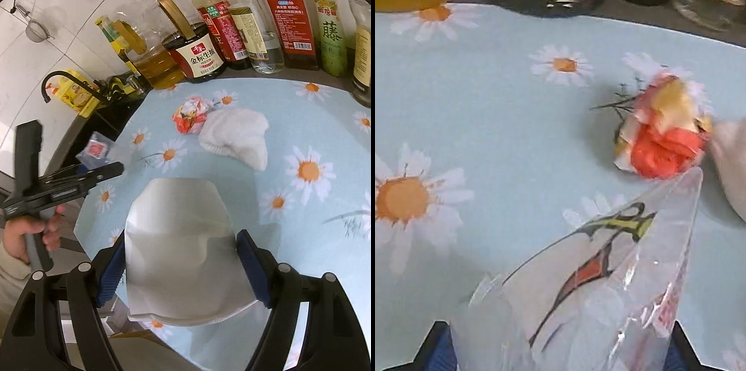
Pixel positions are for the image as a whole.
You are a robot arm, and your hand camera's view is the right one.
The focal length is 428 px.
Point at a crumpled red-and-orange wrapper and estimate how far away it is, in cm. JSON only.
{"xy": [662, 137], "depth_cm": 19.2}
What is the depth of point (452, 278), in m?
0.180
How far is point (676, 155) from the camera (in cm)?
19.7
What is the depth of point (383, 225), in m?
0.185
